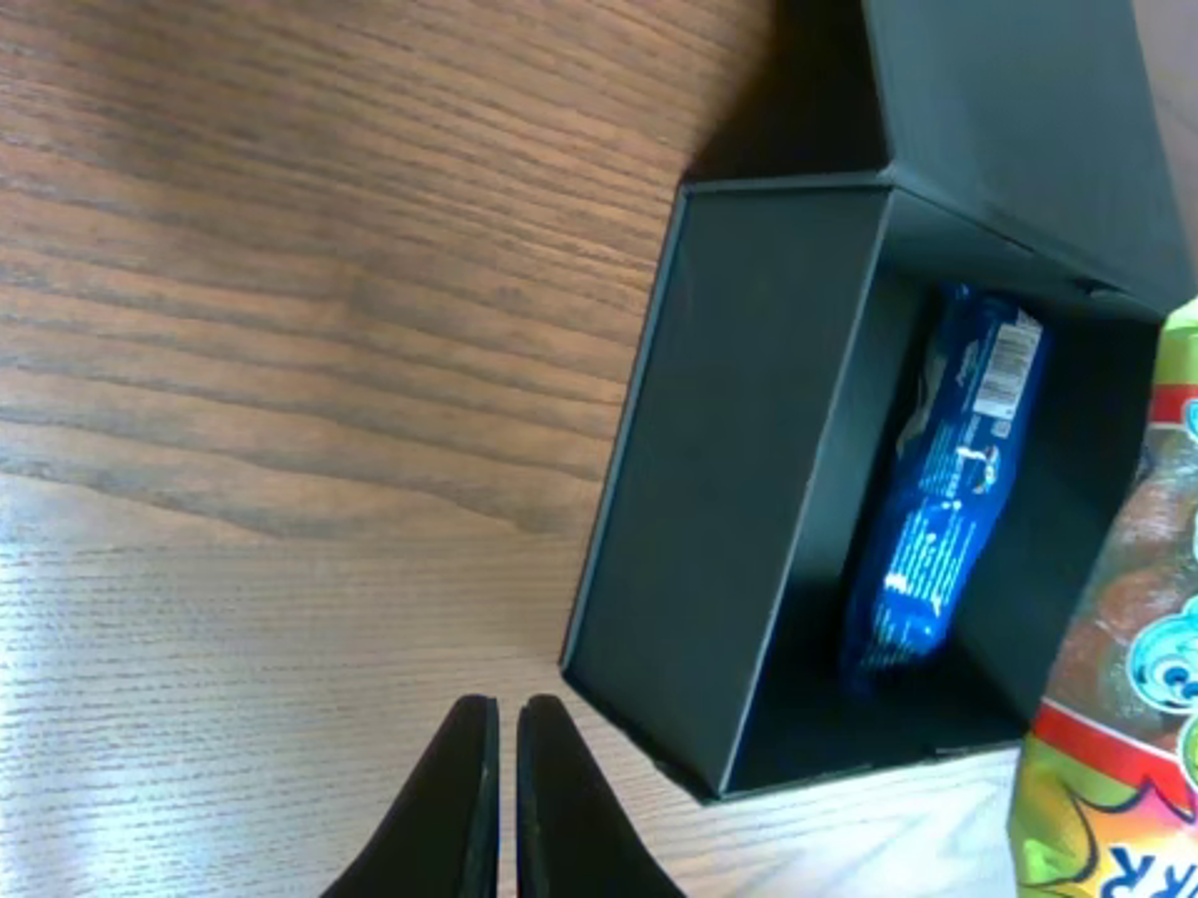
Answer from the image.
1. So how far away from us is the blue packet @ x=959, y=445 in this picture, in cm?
32.6
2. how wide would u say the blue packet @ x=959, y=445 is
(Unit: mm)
46
